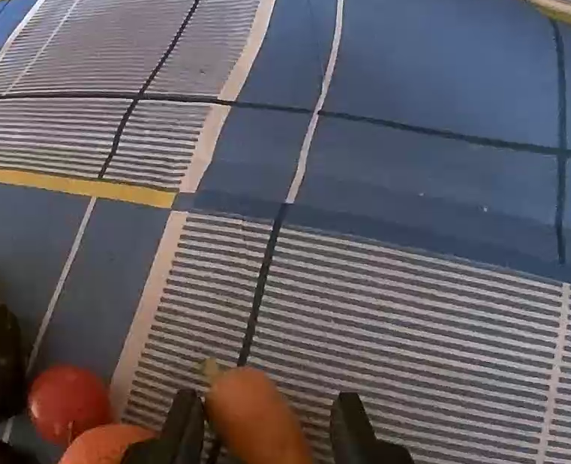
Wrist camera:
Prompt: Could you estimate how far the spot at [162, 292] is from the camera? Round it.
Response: about 15 cm

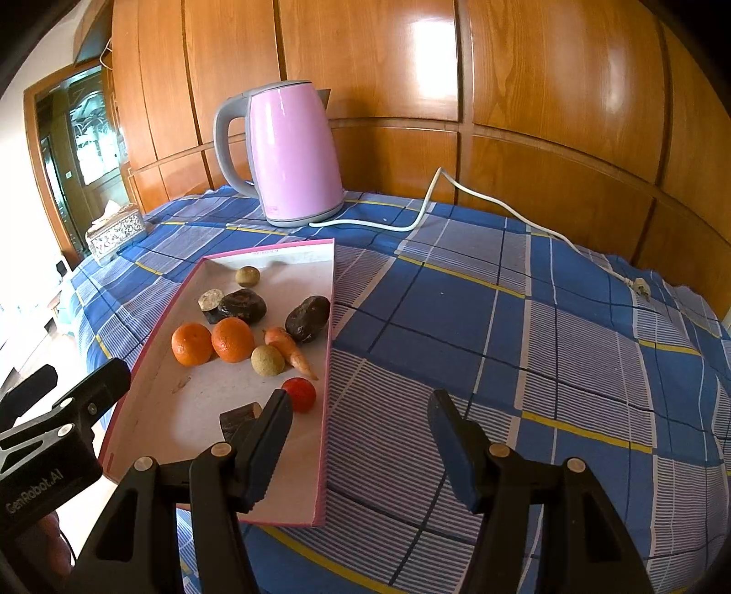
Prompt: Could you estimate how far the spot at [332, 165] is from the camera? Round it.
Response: about 40 cm

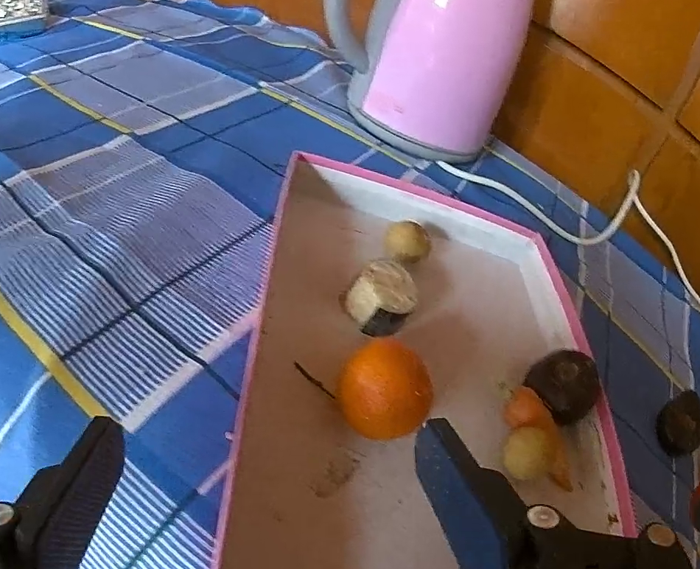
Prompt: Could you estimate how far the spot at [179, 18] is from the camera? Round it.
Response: about 53 cm

